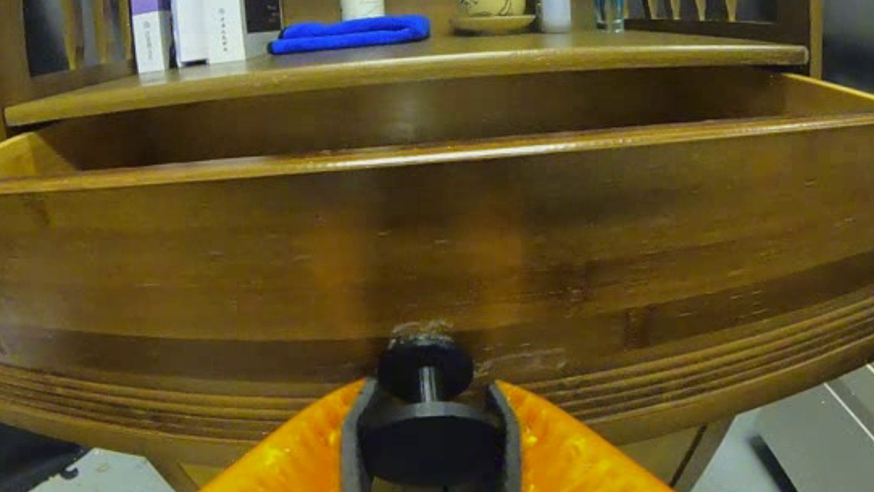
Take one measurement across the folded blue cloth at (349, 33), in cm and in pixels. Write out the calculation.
Actual span: about 14.2 cm
Edge pixels: (273, 41), (429, 25)
Apparent span = sqrt((429 - 273)^2 + (41 - 25)^2) = 157 px
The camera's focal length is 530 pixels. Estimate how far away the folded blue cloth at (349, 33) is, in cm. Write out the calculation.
Distance = focal length * actual span / apparent span = 530 * 14.2 / 157 = 47.9 cm
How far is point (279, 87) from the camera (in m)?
0.268
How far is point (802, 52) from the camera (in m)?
0.273
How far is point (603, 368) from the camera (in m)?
0.161
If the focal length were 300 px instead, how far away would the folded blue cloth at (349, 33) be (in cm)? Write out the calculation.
Distance = focal length * actual span / apparent span = 300 * 14.2 / 157 = 27.1 cm
